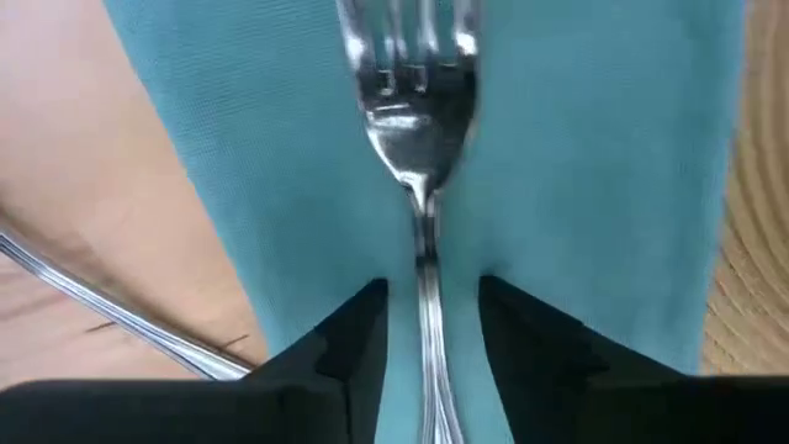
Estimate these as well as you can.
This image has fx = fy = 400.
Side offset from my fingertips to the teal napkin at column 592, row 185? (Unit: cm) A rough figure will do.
Right 4 centimeters.
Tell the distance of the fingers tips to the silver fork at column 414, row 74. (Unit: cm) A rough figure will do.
6 centimeters.
